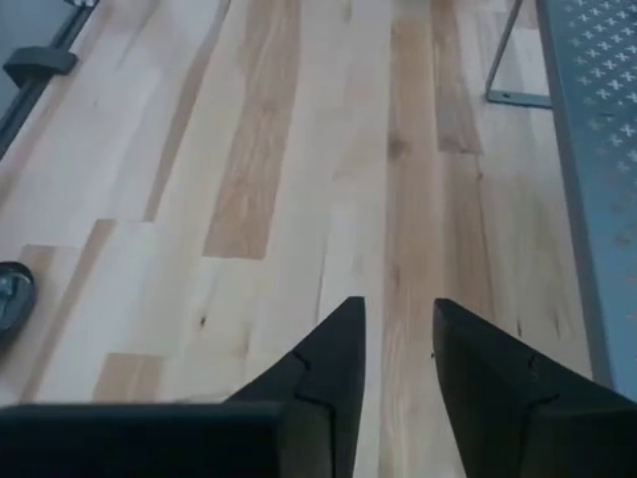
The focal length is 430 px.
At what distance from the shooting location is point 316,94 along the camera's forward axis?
16.21 inches

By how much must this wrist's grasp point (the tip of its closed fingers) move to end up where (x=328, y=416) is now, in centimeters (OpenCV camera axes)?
(-1.9, 0.4, -5.1)

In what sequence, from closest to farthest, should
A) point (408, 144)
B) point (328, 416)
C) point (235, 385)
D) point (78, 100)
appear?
1. point (328, 416)
2. point (235, 385)
3. point (408, 144)
4. point (78, 100)

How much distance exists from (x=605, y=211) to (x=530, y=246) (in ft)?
0.492

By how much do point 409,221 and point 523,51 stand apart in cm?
25.5

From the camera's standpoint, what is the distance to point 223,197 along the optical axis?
13.91 inches

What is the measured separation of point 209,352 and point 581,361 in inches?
9.66

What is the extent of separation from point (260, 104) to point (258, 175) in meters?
0.086

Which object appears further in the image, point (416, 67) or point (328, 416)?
point (416, 67)

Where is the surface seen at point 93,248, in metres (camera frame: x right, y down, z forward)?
(-0.165, 0.007, 0.334)

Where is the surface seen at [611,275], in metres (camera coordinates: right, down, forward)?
(0.113, 0.014, 0.156)

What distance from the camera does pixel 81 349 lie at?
29.3 centimetres

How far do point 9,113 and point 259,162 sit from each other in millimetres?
236

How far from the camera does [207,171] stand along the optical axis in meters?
0.368

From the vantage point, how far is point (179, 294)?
31.0 centimetres

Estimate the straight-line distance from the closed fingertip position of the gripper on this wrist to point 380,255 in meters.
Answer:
0.211

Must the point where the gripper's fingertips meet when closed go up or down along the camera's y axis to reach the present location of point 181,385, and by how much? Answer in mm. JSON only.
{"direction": "down", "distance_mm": 73}

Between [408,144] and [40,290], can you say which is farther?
[408,144]

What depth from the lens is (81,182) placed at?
1.205 ft

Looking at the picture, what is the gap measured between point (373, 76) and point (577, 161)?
0.276 meters

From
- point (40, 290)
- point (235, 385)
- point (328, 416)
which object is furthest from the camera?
point (40, 290)

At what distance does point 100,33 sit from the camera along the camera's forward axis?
1.554ft

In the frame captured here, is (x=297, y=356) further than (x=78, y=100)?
No

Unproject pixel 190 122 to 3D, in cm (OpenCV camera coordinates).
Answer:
(-11.4, -10.4, 39.9)

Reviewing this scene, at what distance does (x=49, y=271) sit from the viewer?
0.325 m

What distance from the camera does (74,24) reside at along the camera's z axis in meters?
0.478

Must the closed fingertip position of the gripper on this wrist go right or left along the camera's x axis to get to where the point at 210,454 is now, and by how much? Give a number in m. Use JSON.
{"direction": "left", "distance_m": 0.030}
